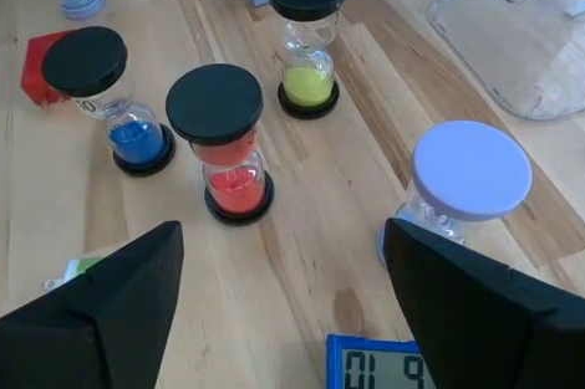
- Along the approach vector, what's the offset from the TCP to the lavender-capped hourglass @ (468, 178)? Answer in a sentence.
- Only counting the approach direction, the lavender-capped hourglass @ (468, 178) is forward of the fingertip plane by 5.0cm.
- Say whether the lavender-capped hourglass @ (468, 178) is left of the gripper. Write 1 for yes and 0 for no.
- 0
